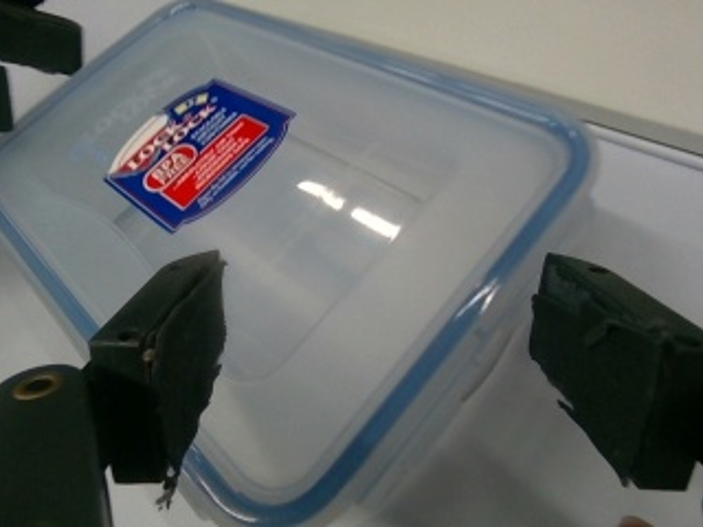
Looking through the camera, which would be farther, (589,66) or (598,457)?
(589,66)

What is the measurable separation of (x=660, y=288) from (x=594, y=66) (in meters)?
0.098

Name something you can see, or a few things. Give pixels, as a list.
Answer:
- box (328, 231)

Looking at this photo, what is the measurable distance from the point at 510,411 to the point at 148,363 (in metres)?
0.122

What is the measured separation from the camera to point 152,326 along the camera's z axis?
0.069 metres

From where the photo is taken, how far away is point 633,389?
3.19 inches

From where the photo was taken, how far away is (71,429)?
0.056m

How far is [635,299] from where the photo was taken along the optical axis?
8.7cm

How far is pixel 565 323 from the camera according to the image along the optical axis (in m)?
0.100

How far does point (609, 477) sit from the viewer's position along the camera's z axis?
13.7 cm

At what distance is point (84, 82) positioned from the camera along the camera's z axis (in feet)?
0.913

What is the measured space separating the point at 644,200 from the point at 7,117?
226 mm

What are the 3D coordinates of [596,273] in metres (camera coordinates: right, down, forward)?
(0.048, 0.002, 0.096)

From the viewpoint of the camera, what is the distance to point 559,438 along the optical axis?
0.477 ft

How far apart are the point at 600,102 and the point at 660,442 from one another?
15.3 centimetres

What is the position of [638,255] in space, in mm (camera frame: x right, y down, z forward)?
(99, -3, 169)

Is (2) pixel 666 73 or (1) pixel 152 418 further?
(2) pixel 666 73

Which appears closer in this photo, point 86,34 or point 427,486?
point 427,486
